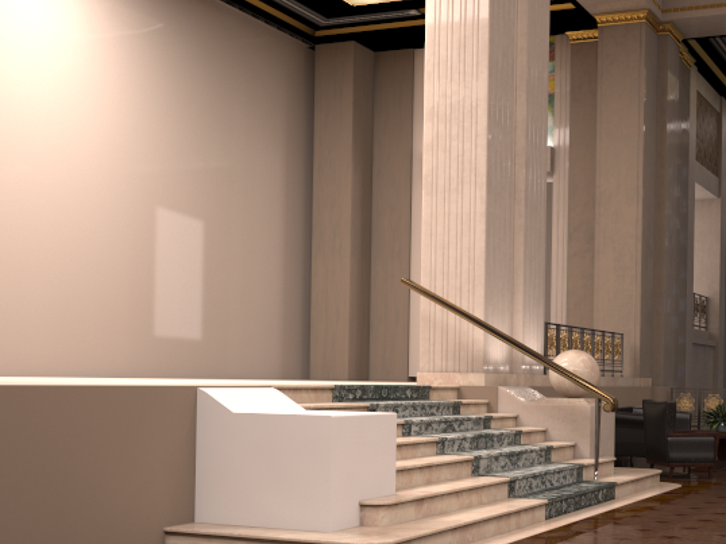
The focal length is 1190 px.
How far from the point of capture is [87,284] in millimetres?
15098

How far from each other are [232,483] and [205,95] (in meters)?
11.1

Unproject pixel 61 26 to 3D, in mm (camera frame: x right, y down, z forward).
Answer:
(-3544, -2888, 14909)

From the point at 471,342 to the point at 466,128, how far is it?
6.94ft

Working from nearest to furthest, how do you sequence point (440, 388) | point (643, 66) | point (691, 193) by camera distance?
point (440, 388) → point (643, 66) → point (691, 193)

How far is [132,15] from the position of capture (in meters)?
16.1

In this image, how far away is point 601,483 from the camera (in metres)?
9.95

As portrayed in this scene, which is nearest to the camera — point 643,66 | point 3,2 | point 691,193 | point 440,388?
point 440,388

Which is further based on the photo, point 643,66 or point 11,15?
point 643,66

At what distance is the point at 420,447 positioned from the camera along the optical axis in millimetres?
8792

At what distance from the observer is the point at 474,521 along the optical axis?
24.1 feet

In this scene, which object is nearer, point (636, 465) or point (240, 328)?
point (636, 465)

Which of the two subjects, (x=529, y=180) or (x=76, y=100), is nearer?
(x=529, y=180)

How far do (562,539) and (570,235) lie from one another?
35.7 ft

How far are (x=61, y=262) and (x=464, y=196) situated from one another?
17.9 feet

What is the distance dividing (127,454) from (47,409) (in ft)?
2.17

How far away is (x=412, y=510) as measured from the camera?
7318 millimetres

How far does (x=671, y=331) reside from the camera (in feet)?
57.8

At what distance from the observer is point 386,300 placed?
19.4m

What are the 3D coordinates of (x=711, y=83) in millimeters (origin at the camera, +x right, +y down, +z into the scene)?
(6173, -3357, 20897)

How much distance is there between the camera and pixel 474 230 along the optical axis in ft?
38.6

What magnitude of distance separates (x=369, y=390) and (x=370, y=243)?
970 centimetres

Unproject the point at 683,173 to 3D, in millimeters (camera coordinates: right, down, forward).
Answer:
(5175, -1606, 19009)
